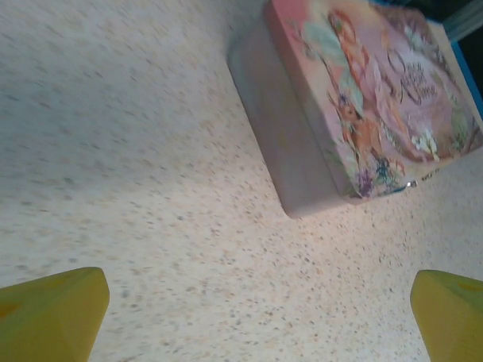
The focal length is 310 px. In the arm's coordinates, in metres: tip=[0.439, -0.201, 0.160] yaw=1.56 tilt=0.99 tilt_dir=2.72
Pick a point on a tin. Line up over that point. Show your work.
Tin: pixel (357, 108)
Spot straight below the gripper: (148, 293)
Offset right in the image ≈ 0.123 m
Offset up in the image ≈ 0.137 m
Image right, in the arm's axes = (cos(yaw), sin(yaw)) = (cos(1.56), sin(1.56)) = (0.011, 1.000)
Image up, in the arm's axes = (-sin(yaw), cos(yaw)) = (-1.000, 0.011)
Move = offset right · image right + offset up · image up = 0.123 · (0.011, 1.000) + 0.137 · (-1.000, 0.011) = (-0.136, 0.125) m
New position = tip + move = (0.439, -0.201) + (-0.136, 0.125) = (0.303, -0.076) m
Distance to move = √((-0.136)² + 0.125²) = 0.185 m
Lined up before moving (within 0.02 m)? 0.185 ≥ 0.02, so no
